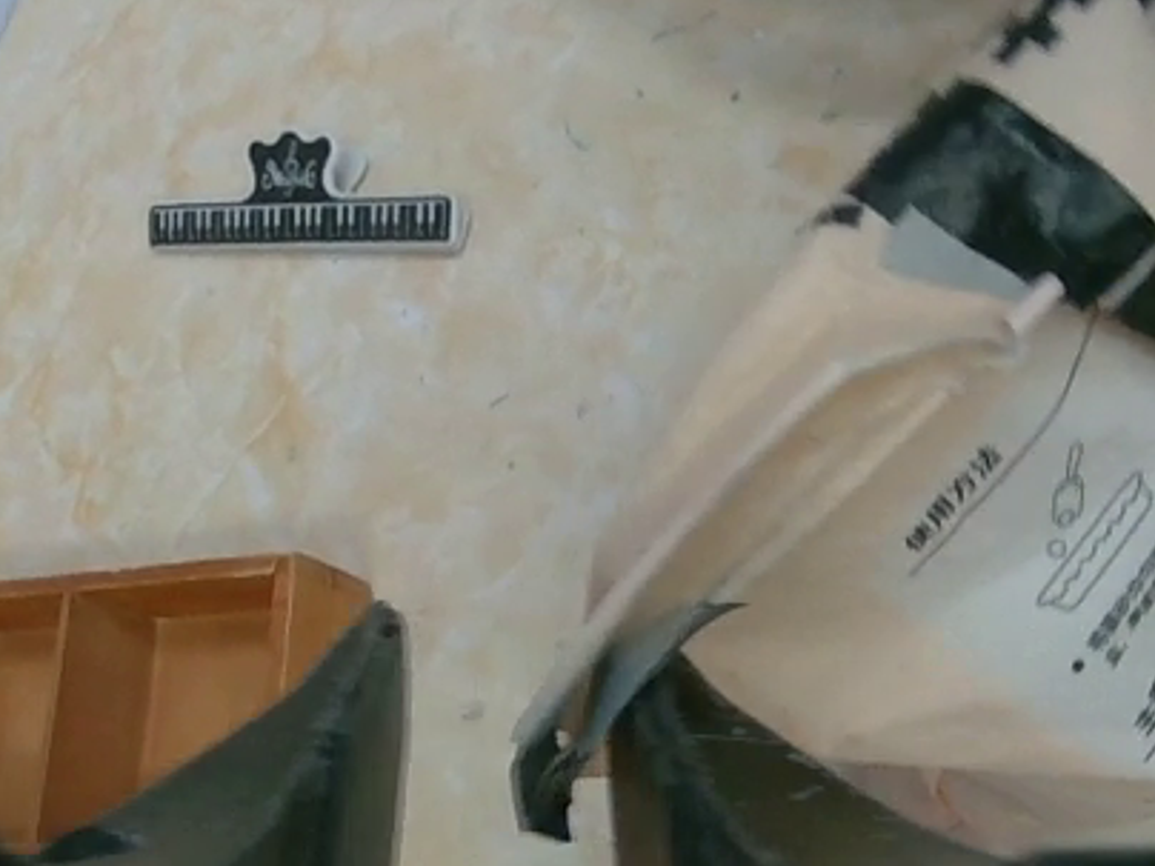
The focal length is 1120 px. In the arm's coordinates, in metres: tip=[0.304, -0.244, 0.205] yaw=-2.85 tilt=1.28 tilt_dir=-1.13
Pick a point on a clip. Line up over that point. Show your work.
Clip: pixel (310, 218)
Where the gripper would land: (823, 784)
Gap right in the image ≈ -0.166 m
Gap up in the image ≈ 0.215 m
Image right, in the arm's axes = (cos(yaw), sin(yaw)) = (cos(-2.85), sin(-2.85)) = (-0.958, -0.287)
Image up, in the arm's axes = (-sin(yaw), cos(yaw)) = (0.287, -0.958)
Move = gap right × image right + gap up × image up = -0.166 × (-0.958, -0.287) + 0.215 × (0.287, -0.958) = (0.221, -0.158) m
New position = tip + move = (0.304, -0.244) + (0.221, -0.158) = (0.525, -0.402) m
Length of the move = √(0.221² + (-0.158)²) = 0.272 m
Lined up already (within 0.02 m)? 0.272 ≥ 0.02, so no
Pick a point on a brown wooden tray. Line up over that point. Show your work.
Brown wooden tray: pixel (58, 661)
Where the gripper would land: (823, 784)
Gap right in the image ≈ -0.226 m
Gap up in the image ≈ 0.042 m
Image right, in the arm's axes = (cos(yaw), sin(yaw)) = (cos(-2.85), sin(-2.85)) = (-0.958, -0.287)
Image up, in the arm's axes = (-sin(yaw), cos(yaw)) = (0.287, -0.958)
Move = gap right × image right + gap up × image up = -0.226 × (-0.958, -0.287) + 0.042 × (0.287, -0.958) = (0.229, 0.025) m
New position = tip + move = (0.304, -0.244) + (0.229, 0.025) = (0.533, -0.219) m
Length of the move = √(0.229² + 0.025²) = 0.230 m
Lined up already (within 0.02 m)? 0.230 ≥ 0.02, so no
